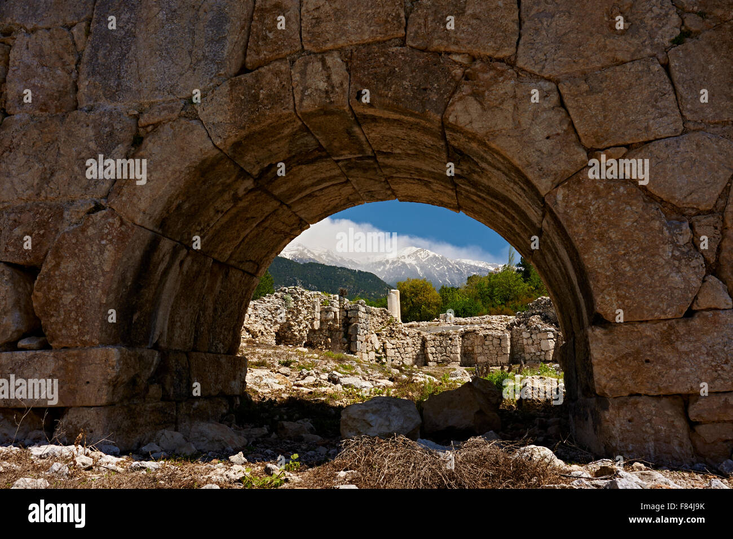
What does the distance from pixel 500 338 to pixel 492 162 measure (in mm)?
18892

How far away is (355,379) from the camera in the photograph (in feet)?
34.1

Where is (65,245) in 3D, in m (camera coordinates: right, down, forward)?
(-2.44, -0.19, 4.17)

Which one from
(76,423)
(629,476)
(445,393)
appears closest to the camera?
(629,476)

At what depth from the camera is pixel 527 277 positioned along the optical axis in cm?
4806

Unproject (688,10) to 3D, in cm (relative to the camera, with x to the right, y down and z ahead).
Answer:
(218, -175, 349)

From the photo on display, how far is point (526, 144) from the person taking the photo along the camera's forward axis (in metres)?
3.56

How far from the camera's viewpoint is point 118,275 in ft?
13.4

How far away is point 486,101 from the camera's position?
12.0ft

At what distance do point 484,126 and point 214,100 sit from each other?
215cm

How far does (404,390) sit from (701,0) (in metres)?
7.76

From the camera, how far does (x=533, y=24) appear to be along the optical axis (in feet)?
12.1

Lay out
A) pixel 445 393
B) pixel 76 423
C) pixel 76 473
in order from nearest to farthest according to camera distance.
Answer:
pixel 76 473 < pixel 76 423 < pixel 445 393

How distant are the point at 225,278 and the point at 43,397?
202cm

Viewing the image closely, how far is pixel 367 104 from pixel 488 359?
63.4 ft

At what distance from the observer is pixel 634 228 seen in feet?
11.0

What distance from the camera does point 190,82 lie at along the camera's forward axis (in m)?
4.25

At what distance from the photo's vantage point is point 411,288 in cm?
5269

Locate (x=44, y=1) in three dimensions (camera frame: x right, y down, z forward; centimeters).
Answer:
(-292, -243, 466)

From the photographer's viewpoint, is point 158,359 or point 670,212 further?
point 158,359

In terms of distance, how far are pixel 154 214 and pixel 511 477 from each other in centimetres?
330

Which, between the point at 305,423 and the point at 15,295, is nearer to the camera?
the point at 15,295
